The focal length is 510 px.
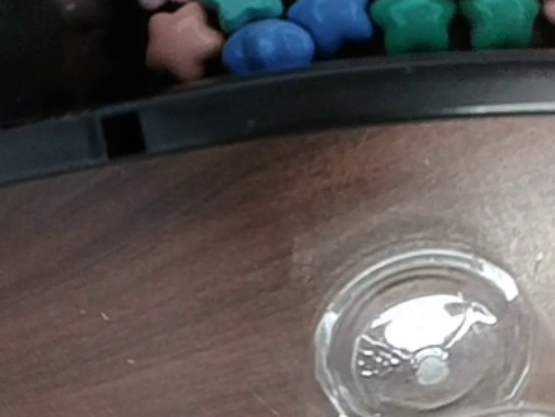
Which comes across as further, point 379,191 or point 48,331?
point 48,331

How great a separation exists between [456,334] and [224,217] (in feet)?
0.278

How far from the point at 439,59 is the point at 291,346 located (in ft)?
0.417

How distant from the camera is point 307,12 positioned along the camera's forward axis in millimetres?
129

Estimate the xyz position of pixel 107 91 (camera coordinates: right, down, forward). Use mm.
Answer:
(-43, -30, 120)

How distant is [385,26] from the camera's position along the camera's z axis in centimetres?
12.8

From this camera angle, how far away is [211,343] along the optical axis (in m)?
0.177

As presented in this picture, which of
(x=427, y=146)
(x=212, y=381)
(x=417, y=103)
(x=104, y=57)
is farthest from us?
(x=212, y=381)

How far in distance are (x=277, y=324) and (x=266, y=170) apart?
0.053 meters

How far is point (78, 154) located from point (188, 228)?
88 mm

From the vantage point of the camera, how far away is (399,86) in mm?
70

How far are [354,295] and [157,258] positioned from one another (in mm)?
68

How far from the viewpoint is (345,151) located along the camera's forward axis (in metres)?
0.152

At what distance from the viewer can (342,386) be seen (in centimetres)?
16.0

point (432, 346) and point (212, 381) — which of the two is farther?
point (212, 381)

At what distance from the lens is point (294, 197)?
0.520 feet

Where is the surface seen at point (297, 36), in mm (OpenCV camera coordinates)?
(4, -45, 127)

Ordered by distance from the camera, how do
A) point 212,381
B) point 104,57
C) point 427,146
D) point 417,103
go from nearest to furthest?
1. point 417,103
2. point 104,57
3. point 427,146
4. point 212,381

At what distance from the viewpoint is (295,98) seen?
2.87 inches

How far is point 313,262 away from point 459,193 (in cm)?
5.2

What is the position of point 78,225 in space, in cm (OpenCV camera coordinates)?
(-7.0, 0.5, 17.1)

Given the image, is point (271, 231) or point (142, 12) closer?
point (142, 12)

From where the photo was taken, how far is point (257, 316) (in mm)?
171
